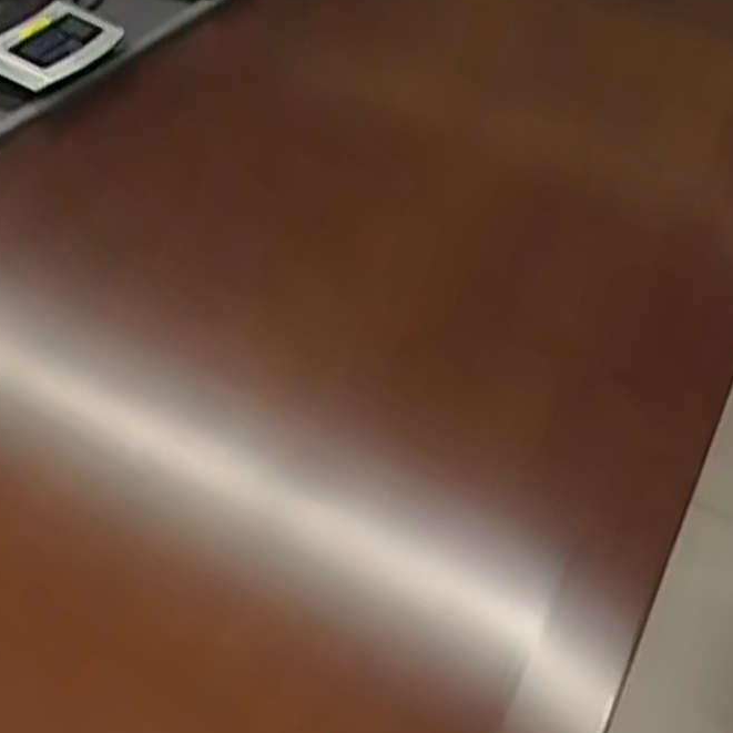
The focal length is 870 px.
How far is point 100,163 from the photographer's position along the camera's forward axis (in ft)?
3.571

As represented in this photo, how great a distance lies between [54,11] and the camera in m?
1.174

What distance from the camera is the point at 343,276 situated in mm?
970

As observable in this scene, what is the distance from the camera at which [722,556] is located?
1.584m

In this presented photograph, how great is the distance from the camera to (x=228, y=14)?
4.618ft

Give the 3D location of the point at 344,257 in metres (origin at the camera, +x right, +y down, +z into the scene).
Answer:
(-0.023, -0.115, 0.928)

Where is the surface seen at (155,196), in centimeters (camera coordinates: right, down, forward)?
(-25.2, -20.3, 105.7)

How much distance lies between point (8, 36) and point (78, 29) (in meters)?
0.088

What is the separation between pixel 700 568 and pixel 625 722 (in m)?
0.387

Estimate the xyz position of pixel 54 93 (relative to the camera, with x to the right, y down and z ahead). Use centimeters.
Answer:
(-39.0, -34.2, 111.2)

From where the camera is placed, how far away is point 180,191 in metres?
1.017

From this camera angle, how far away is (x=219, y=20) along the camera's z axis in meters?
1.417

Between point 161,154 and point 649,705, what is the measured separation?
108.5 cm

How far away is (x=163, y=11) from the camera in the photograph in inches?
55.88

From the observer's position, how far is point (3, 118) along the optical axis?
1.139 m
